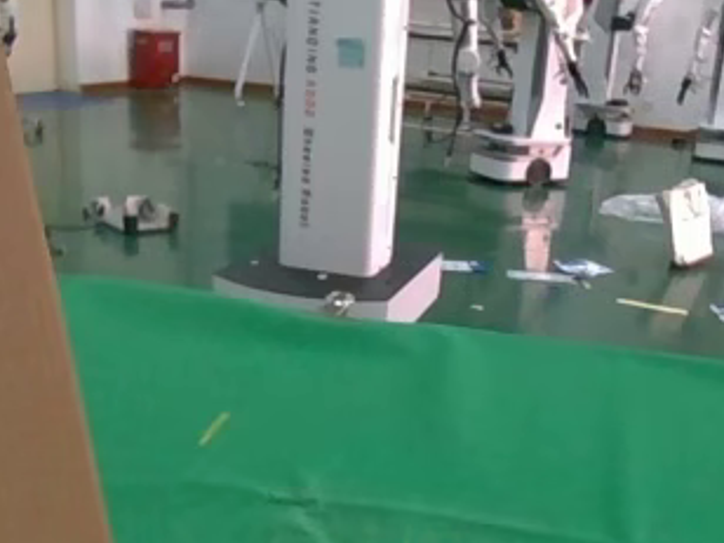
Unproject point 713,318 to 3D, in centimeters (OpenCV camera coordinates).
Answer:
(121.5, 16.0, 307.1)

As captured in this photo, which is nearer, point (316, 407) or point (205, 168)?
point (316, 407)

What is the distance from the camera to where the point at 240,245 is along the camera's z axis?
347.1cm

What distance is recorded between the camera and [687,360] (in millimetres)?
764

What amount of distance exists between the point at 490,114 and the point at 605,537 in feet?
15.900

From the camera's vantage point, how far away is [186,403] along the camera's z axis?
659mm

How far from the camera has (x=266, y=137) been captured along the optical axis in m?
5.457

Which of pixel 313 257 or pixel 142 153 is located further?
pixel 142 153

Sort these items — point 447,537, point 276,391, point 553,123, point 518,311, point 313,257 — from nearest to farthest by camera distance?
point 447,537, point 276,391, point 313,257, point 518,311, point 553,123

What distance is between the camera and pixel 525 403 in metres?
0.669

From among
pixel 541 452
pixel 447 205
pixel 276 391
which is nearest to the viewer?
pixel 541 452

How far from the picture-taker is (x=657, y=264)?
3.666 metres

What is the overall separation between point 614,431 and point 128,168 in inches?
162.75

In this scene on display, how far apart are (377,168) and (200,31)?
460.7 cm

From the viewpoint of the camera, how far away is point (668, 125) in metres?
6.124

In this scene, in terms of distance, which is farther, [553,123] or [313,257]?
[553,123]

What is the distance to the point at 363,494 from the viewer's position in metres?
0.541

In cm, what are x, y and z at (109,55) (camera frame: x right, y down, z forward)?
(-163.8, -140.9, 641.6)

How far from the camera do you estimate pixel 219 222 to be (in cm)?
373.4

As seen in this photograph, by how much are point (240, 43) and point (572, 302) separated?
4.153 metres

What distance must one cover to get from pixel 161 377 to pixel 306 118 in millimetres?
1859

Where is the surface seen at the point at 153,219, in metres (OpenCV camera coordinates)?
(-0.797, -0.194, 3.733)

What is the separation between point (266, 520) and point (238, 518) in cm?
1.6
